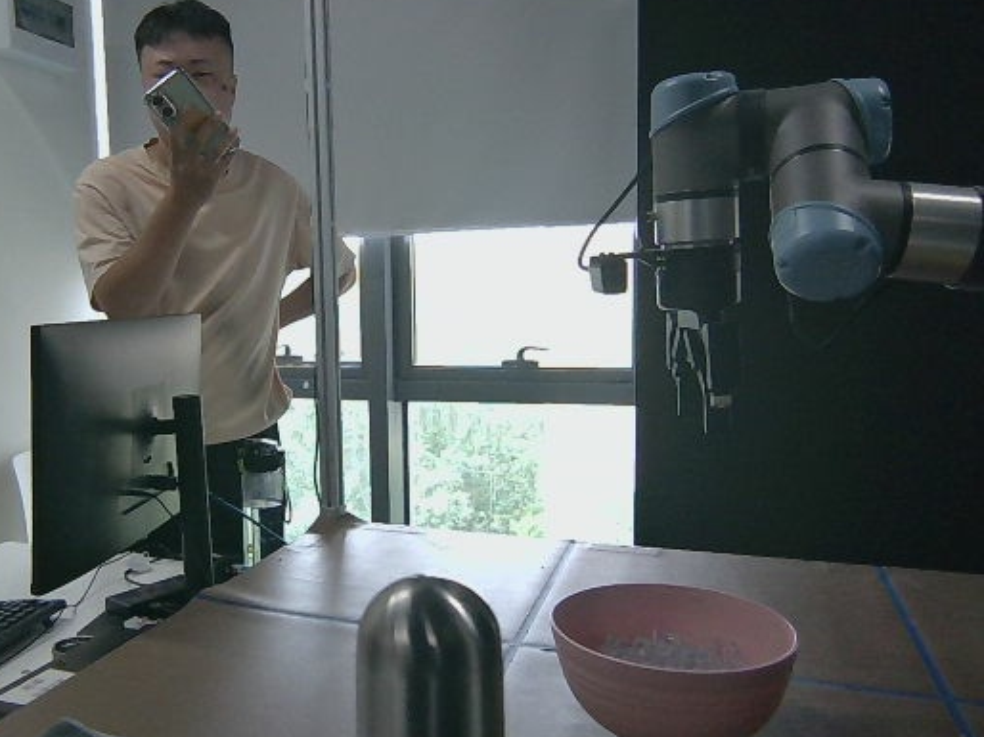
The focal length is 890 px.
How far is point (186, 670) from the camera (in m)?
0.905
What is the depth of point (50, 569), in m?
1.060
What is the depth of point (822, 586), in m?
1.104
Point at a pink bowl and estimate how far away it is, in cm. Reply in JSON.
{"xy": [718, 674], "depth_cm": 65.9}
